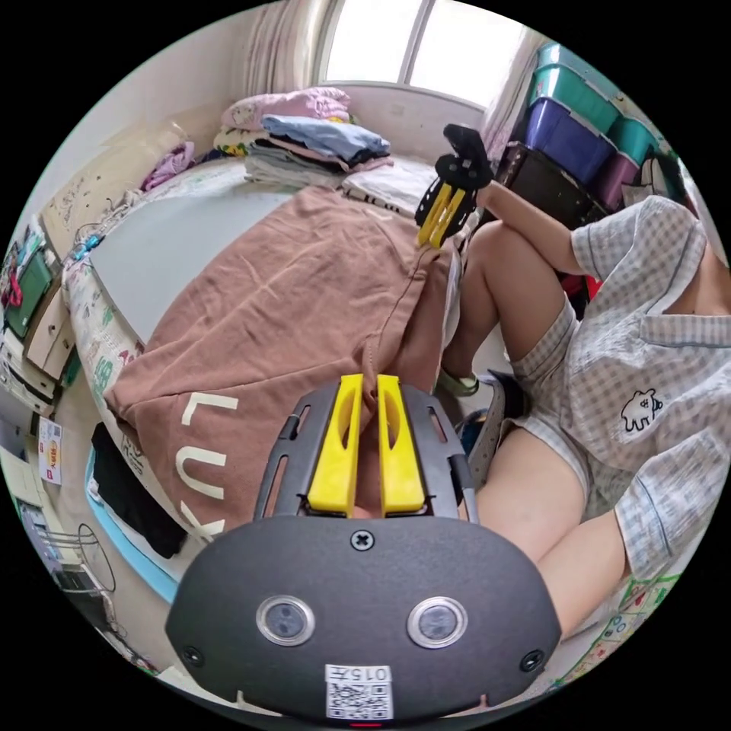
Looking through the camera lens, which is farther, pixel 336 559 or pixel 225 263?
pixel 225 263

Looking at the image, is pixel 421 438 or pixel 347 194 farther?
pixel 347 194

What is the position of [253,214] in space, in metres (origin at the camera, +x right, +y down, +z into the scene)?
(-0.309, -0.421, 0.429)

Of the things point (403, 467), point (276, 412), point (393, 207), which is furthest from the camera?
point (393, 207)

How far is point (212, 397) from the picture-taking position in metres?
0.191

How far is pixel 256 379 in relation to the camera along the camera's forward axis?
0.801 ft

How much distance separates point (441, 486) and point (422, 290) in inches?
13.65

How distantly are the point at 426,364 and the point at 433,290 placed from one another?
155 mm

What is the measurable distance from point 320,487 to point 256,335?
0.268 m

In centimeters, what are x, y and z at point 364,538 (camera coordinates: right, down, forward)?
(-0.1, 4.5, 4.8)

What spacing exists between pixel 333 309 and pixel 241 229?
36.9 centimetres

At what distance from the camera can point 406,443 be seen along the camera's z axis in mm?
80

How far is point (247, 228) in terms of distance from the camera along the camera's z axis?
1.307 feet

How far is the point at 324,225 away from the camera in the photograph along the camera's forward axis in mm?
417

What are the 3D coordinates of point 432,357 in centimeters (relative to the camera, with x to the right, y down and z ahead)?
(9.6, -2.2, 31.3)

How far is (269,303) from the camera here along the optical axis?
0.984 feet

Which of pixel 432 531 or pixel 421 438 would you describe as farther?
pixel 421 438

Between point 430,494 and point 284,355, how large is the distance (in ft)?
0.814

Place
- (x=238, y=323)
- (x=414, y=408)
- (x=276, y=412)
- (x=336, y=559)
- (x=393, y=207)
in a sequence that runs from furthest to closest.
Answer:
(x=393, y=207) → (x=238, y=323) → (x=276, y=412) → (x=414, y=408) → (x=336, y=559)

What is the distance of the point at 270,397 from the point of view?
23.0 centimetres

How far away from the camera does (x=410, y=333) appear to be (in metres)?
0.304

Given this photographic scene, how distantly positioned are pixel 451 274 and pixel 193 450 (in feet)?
1.756

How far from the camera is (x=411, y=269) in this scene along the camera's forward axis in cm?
36.6
